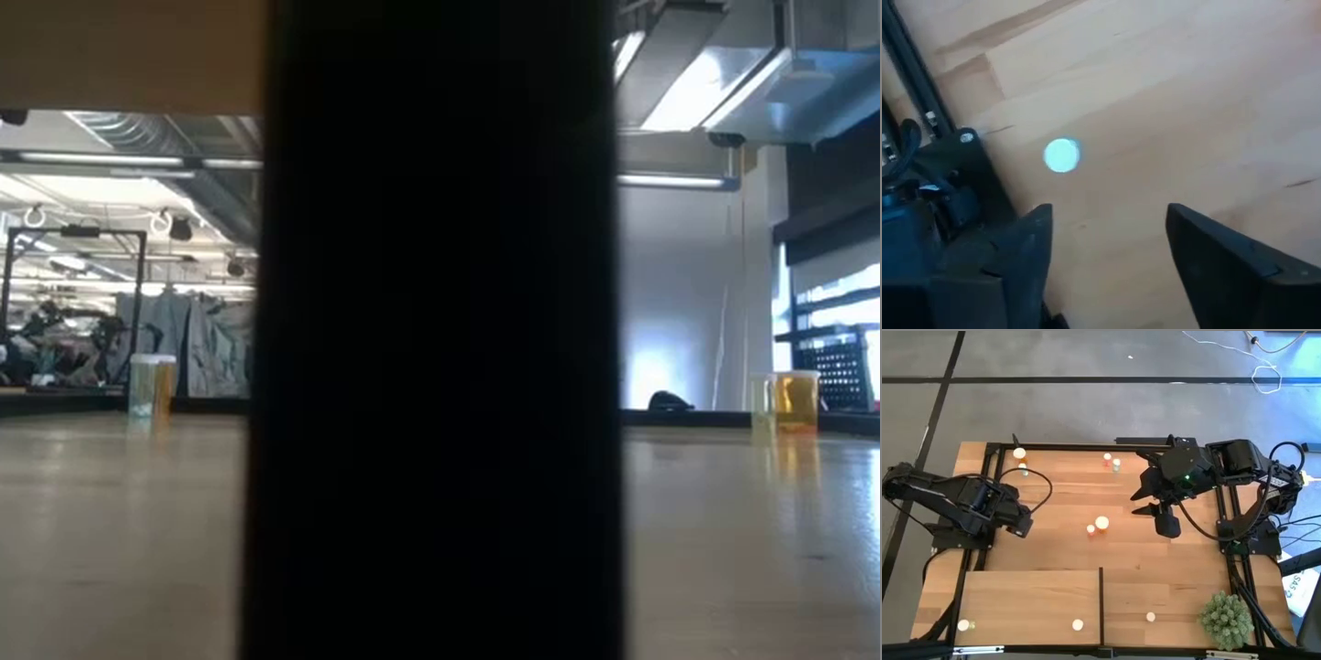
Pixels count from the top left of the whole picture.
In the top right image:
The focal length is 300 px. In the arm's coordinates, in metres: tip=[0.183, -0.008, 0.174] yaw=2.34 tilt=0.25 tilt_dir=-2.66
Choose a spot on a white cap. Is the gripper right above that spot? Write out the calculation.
White cap: pixel (1061, 156)
Spot straight below the gripper: (1077, 166)
Gap right in the picture ≈ -0.015 m
Gap up in the picture ≈ 0.013 m
Picture right, in the arm's axes = (cos(yaw), sin(yaw)) = (cos(2.34), sin(2.34)) = (-0.696, 0.718)
Picture up, in the arm's axes = (-sin(yaw), cos(yaw)) = (-0.718, -0.696)
Move = gap right × picture right + gap up × picture up = -0.015 × (-0.696, 0.718) + 0.013 × (-0.718, -0.696) = (0.001, -0.020) m
Target = tip + move = (0.183, -0.008) + (0.001, -0.020) = (0.184, -0.028) m
Distance to move = √(0.001² + (-0.020)²) = 0.02002 m
Lined up (within 0.02 m)? 0.02002 ≥ 0.02, so no
